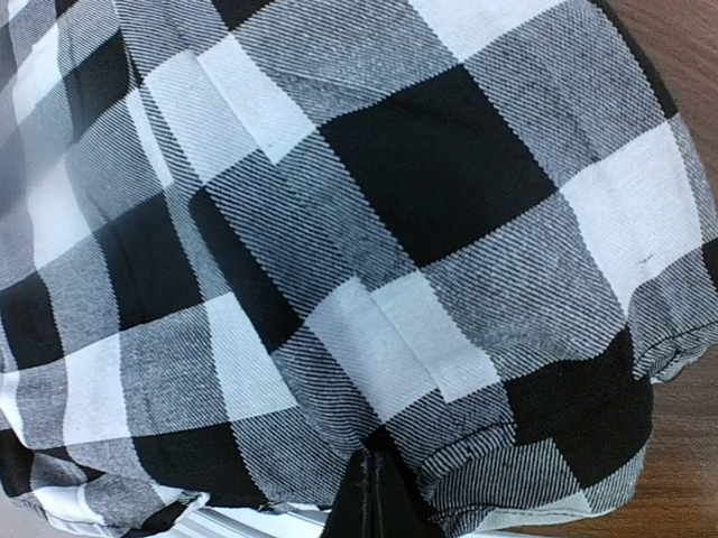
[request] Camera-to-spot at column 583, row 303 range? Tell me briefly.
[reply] Maybe 3.2 inches.
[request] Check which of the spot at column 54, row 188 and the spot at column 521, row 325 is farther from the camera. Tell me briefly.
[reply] The farther one is the spot at column 54, row 188.
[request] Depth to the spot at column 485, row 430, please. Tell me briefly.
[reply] Looks like 3.5 inches.
